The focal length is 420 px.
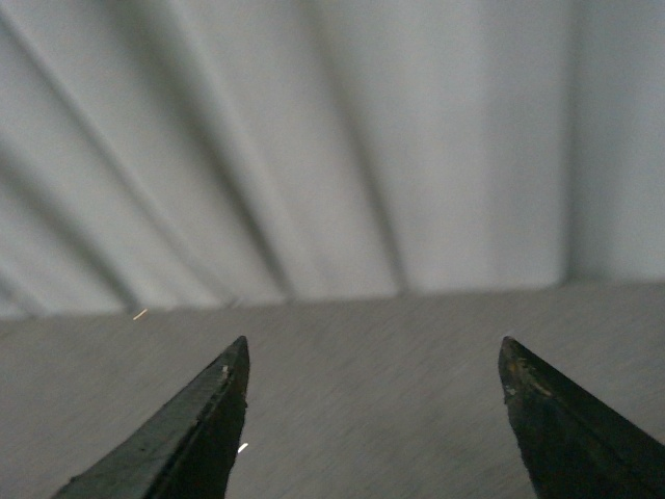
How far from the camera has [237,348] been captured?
0.300ft

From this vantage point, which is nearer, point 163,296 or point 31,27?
point 31,27

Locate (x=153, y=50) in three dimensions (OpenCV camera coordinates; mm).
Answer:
(-150, -171, 343)

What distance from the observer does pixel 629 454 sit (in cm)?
6.4

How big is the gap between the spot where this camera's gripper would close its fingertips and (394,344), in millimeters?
346

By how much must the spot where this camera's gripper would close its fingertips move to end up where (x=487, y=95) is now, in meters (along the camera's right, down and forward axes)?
(0.100, -0.133, 0.185)

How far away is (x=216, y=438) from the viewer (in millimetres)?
78

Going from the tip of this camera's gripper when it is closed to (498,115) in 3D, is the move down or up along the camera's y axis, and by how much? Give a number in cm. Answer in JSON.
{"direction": "up", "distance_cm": 12.2}

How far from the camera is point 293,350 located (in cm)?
47.0

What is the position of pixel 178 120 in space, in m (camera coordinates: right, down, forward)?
(-0.141, -0.122, 0.374)

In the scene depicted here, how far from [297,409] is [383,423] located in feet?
0.299

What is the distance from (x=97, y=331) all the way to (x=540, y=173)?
615 millimetres

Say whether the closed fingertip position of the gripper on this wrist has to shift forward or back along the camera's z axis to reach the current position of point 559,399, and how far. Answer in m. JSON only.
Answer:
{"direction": "back", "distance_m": 0.024}

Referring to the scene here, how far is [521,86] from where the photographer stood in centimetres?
28.2

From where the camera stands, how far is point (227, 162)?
415 millimetres

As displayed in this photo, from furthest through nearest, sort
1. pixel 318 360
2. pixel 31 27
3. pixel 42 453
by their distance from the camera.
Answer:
pixel 42 453, pixel 318 360, pixel 31 27

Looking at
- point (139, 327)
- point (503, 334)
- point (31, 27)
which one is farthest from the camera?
point (139, 327)

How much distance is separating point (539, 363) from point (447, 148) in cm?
27.6

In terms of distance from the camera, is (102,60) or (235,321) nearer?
(102,60)

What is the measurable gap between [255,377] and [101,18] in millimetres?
362

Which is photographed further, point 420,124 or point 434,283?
point 434,283

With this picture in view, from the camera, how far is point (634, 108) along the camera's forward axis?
0.307m

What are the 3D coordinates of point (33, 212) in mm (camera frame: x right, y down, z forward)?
(-375, -53, 513)

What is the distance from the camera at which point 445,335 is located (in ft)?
1.386

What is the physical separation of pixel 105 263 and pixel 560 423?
0.627 m

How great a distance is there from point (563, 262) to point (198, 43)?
0.389 metres

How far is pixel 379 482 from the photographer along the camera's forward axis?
1.133 ft
